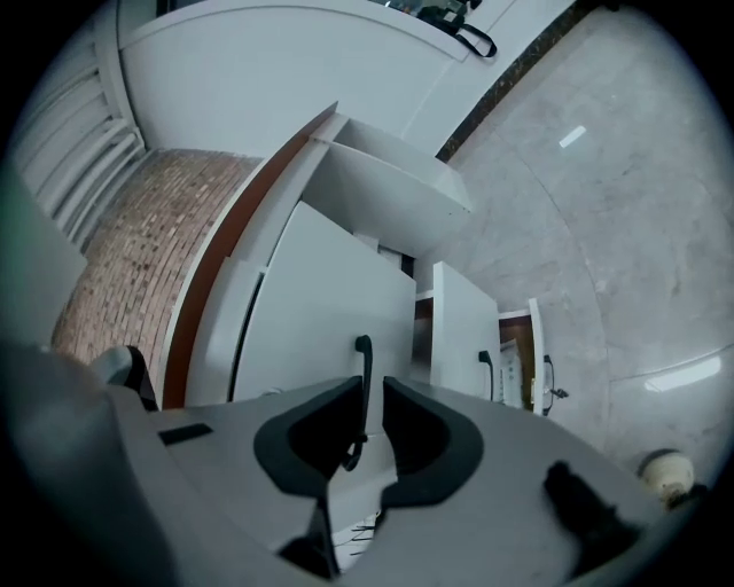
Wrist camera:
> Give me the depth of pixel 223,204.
roughly 31.9 in
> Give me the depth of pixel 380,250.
roughly 40.2 in
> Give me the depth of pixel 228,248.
roughly 10.8 in
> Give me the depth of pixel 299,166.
roughly 16.4 in
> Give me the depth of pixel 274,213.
roughly 13.7 in
